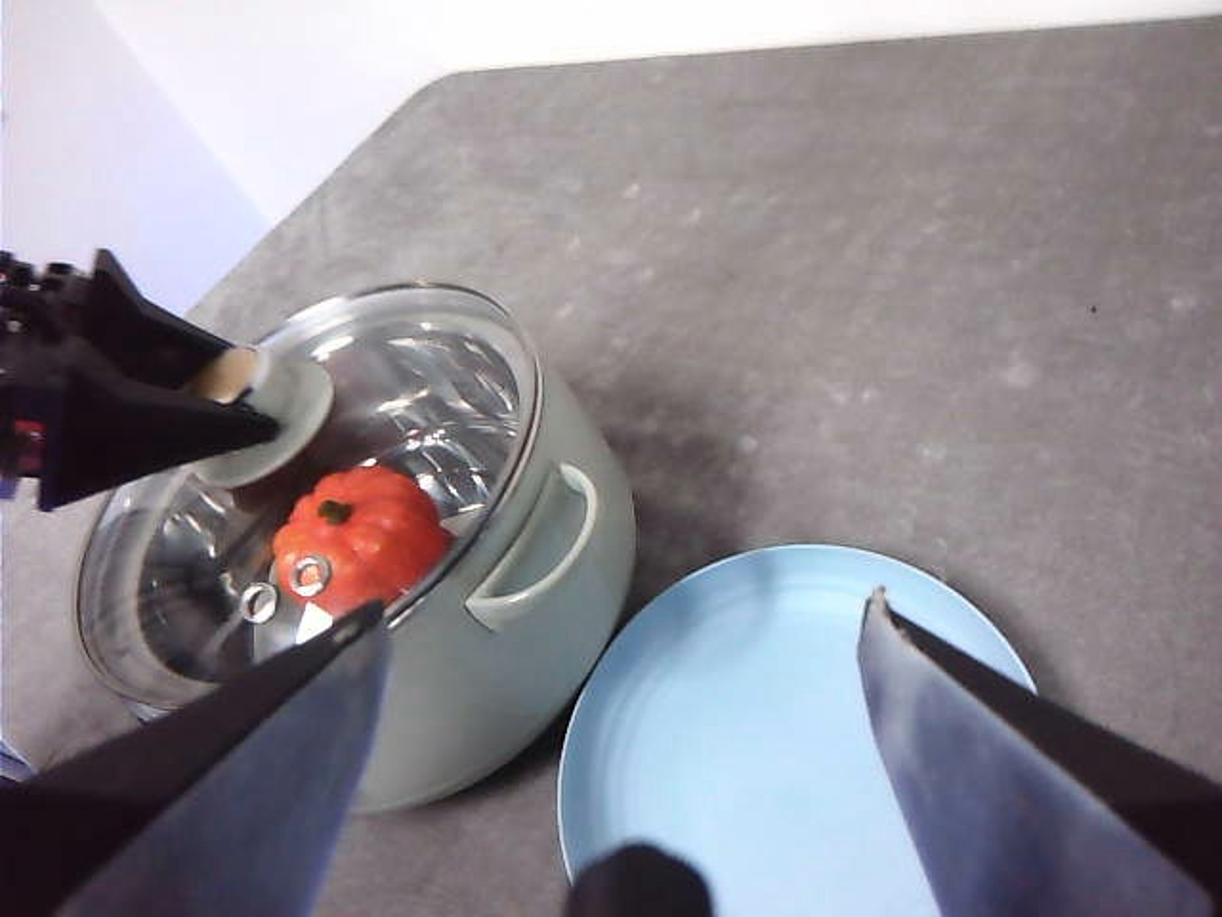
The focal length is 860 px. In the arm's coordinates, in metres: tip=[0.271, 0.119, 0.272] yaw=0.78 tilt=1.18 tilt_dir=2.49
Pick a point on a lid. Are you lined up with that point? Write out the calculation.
Lid: pixel (430, 367)
Where the gripper would land if it went straight down: below the picture
Gap right in the picture ≈ -0.161 m
Gap up in the picture ≈ 0.296 m
Picture right, in the arm's axes = (cos(yaw), sin(yaw)) = (cos(0.78), sin(0.78)) = (0.711, 0.703)
Picture up, in the arm's axes = (-sin(yaw), cos(yaw)) = (-0.703, 0.711)
Move = gap right × picture right + gap up × picture up = -0.161 × (0.711, 0.703) + 0.296 × (-0.703, 0.711) = (-0.323, 0.097) m
New position = tip + move = (0.271, 0.119) + (-0.323, 0.097) = (-0.052, 0.216) m
Distance to move = √((-0.323)² + 0.097²) = 0.337 m
Lined up (within 0.02 m)? 0.337 ≥ 0.02, so no
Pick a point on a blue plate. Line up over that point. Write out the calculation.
Blue plate: pixel (718, 744)
Where the gripper would land if it went straight down: below the picture
Gap right in the picture ≈ -0.035 m
Gap up in the picture ≈ 0.107 m
Picture right, in the arm's axes = (cos(yaw), sin(yaw)) = (cos(0.78), sin(0.78)) = (0.711, 0.703)
Picture up, in the arm's axes = (-sin(yaw), cos(yaw)) = (-0.703, 0.711)
Move = gap right × picture right + gap up × picture up = -0.035 × (0.711, 0.703) + 0.107 × (-0.703, 0.711) = (-0.100, 0.051) m
New position = tip + move = (0.271, 0.119) + (-0.100, 0.051) = (0.171, 0.170) m
Distance to move = √((-0.100)² + 0.051²) = 0.112 m
Lined up before moving (within 0.02 m)? 0.112 ≥ 0.02, so no
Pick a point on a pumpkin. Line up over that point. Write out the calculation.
Pumpkin: pixel (363, 535)
Where the gripper would land if it went straight down: below the picture
Gap right in the picture ≈ -0.179 m
Gap up in the picture ≈ 0.184 m
Picture right, in the arm's axes = (cos(yaw), sin(yaw)) = (cos(0.78), sin(0.78)) = (0.711, 0.703)
Picture up, in the arm's axes = (-sin(yaw), cos(yaw)) = (-0.703, 0.711)
Move = gap right × picture right + gap up × picture up = -0.179 × (0.711, 0.703) + 0.184 × (-0.703, 0.711) = (-0.257, 0.005) m
New position = tip + move = (0.271, 0.119) + (-0.257, 0.005) = (0.014, 0.124) m
Distance to move = √((-0.257)² + 0.005²) = 0.257 m
Lined up before moving (within 0.02 m)? 0.257 ≥ 0.02, so no
